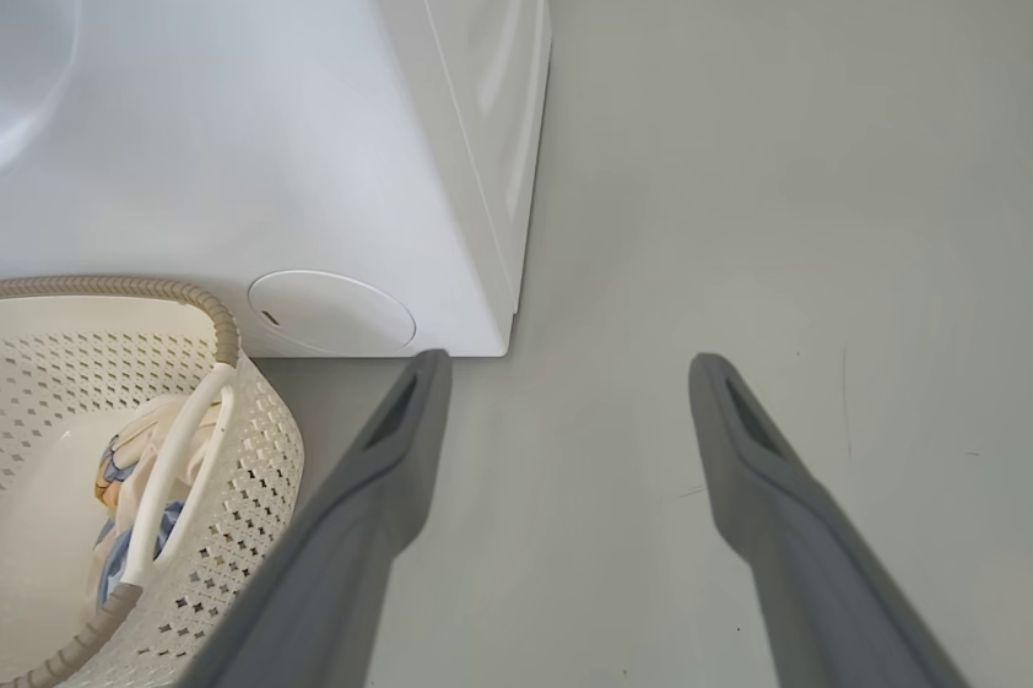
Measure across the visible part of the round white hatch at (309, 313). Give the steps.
Actual size ≈ 10.5 cm
Edge pixels: (253, 313), (410, 313)
Size in pixels = 410 - 253 = 157 px
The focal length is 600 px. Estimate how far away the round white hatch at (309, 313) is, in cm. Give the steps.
Depth = focal length · actual size / size in pixels = 600 · 10.5 / 157 = 40.1 cm
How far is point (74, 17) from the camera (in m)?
0.22
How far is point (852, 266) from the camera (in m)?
0.44
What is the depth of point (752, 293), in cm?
44.0
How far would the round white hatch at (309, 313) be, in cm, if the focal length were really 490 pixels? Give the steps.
Depth = focal length · actual size / size in pixels = 490 · 10.5 / 157 = 32.8 cm
